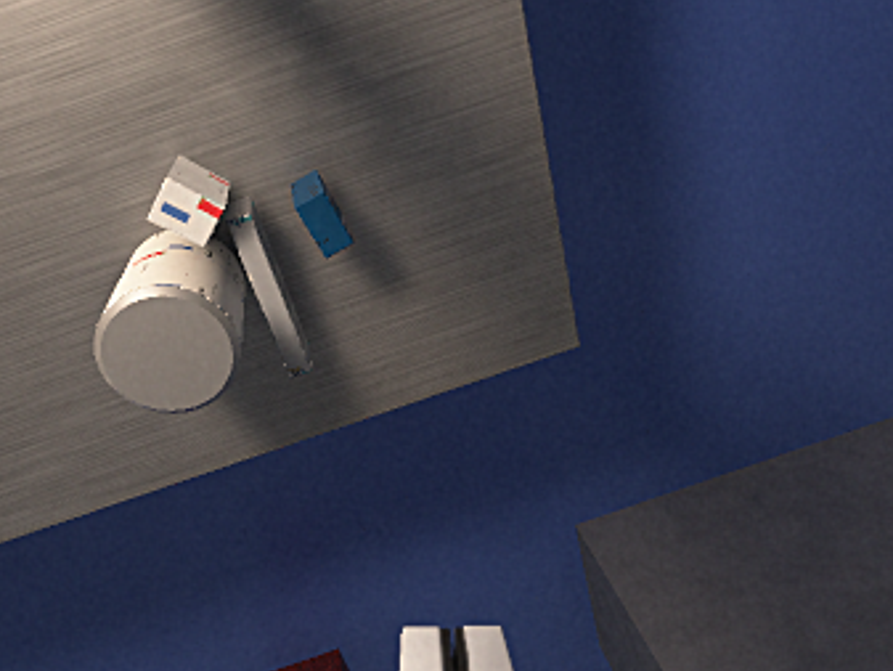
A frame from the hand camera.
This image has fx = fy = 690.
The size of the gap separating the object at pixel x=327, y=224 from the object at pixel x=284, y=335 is 1.0 inches.
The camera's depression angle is 62 degrees.
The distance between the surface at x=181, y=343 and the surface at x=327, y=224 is 4.2 inches.
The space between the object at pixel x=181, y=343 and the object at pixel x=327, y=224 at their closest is 2.1 inches.
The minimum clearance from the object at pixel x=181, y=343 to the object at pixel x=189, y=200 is 0.4 inches.
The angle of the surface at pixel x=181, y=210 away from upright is 90 degrees.
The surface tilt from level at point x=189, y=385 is 0 degrees.
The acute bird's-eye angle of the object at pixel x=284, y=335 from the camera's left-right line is 76 degrees.
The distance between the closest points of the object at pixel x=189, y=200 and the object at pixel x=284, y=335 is 0.2 inches.
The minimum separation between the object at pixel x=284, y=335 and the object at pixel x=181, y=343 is 0.3 inches.
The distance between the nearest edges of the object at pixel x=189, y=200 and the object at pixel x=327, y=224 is 1.5 inches.
